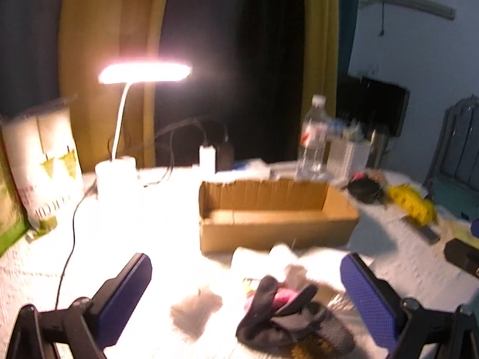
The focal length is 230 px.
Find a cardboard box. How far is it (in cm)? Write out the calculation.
Pixel: (248, 213)
Edge pixels: (200, 218), (357, 210)
Apparent size = sqrt((357 - 200)^2 + (218 - 210)^2) = 157 px
Real size ≈ 28.1 cm
Depth = focal length * real size / apparent size = 230 * 28.1 / 157 = 41.2 cm
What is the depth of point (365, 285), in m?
0.08
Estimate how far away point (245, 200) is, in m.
0.43
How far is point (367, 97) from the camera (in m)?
1.65
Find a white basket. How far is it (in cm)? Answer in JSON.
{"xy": [347, 158], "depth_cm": 58.3}
